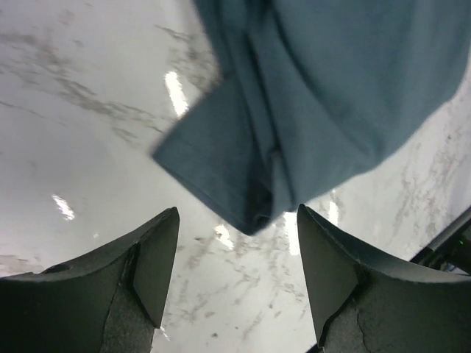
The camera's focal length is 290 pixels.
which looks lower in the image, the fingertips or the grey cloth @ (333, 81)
the fingertips
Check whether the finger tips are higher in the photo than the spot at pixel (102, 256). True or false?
true
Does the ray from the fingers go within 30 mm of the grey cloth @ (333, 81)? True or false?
false
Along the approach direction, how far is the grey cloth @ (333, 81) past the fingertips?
around 7.6 cm
